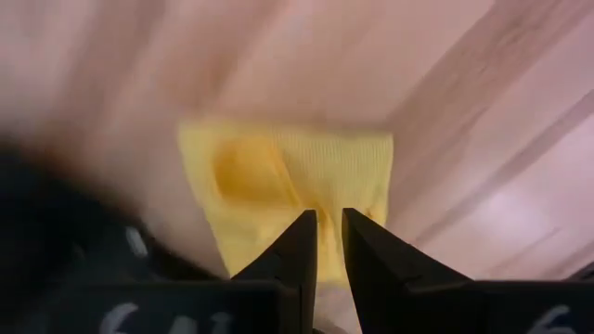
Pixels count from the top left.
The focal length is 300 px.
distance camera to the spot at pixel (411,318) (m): 0.054
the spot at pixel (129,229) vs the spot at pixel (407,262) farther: spot at pixel (129,229)
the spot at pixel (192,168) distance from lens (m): 0.197
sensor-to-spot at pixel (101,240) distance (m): 0.201
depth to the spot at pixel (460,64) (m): 0.184
